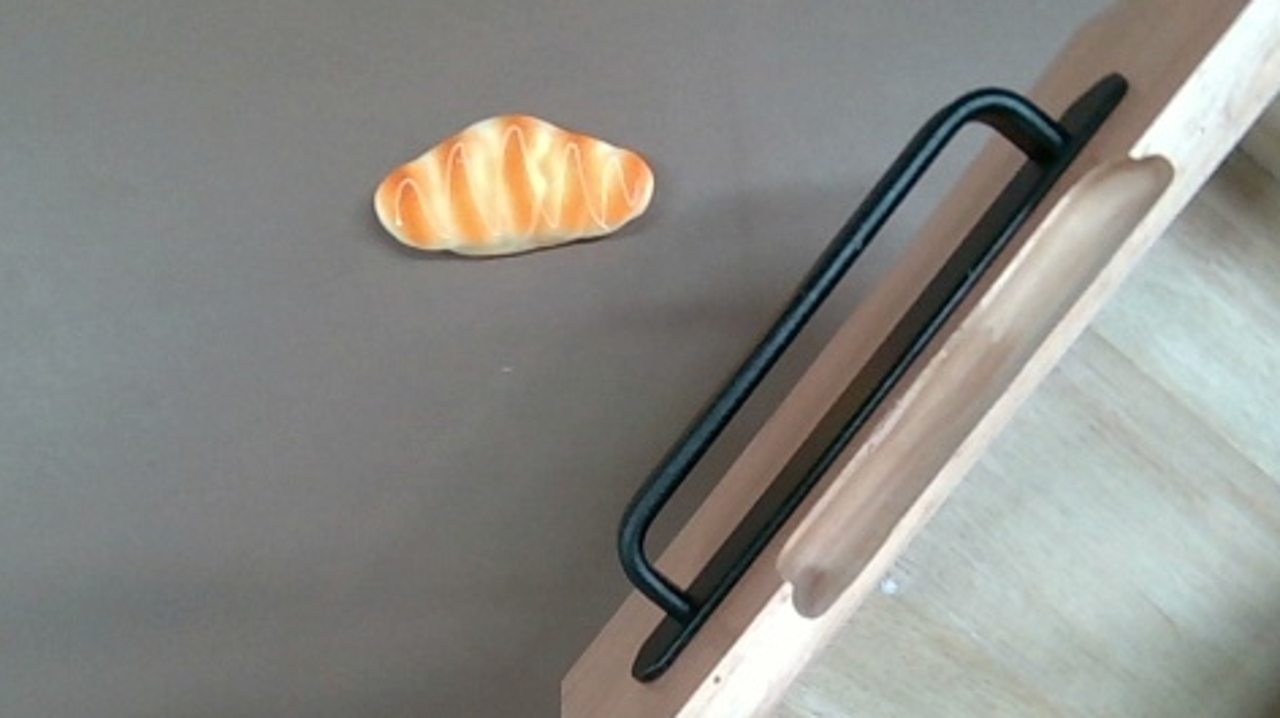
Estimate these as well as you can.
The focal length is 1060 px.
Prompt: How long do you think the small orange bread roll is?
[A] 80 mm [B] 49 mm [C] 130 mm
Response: [C] 130 mm

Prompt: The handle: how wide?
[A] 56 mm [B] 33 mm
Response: [B] 33 mm

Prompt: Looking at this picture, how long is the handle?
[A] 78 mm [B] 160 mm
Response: [B] 160 mm

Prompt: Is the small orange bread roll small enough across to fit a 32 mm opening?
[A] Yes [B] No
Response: [B] No

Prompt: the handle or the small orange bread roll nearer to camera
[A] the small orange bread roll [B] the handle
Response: [B] the handle

